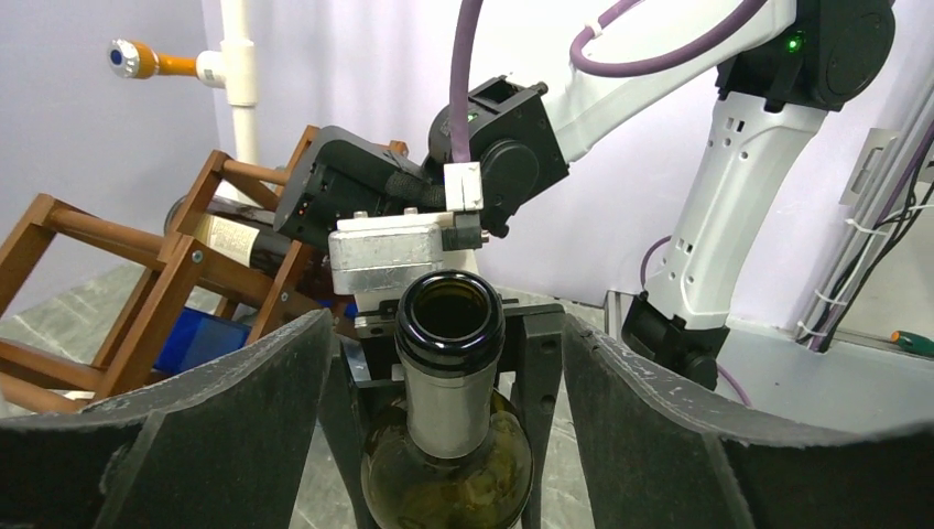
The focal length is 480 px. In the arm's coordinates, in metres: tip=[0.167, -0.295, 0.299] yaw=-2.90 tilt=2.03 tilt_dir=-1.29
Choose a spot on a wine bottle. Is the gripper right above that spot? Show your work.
Wine bottle: at (445, 468)
Spot straight below the gripper: (433, 494)
Gap right in the picture ≈ 0.005 m
Gap up in the picture ≈ 0.006 m
Picture right, in the arm's axes = (cos(yaw), sin(yaw)) = (cos(-2.90), sin(-2.90)) = (-0.971, -0.239)
Picture up, in the arm's axes = (-sin(yaw), cos(yaw)) = (0.239, -0.971)
Move = gap right × picture right + gap up × picture up = 0.005 × (-0.971, -0.239) + 0.006 × (0.239, -0.971) = (-0.003, -0.007) m
Goal = tip + move = (0.167, -0.295) + (-0.003, -0.007) = (0.164, -0.302) m
Length of the move = √((-0.003)² + (-0.007)²) = 0.008 m
Lined up (within 0.02 m)? 0.008 < 0.02, so yes
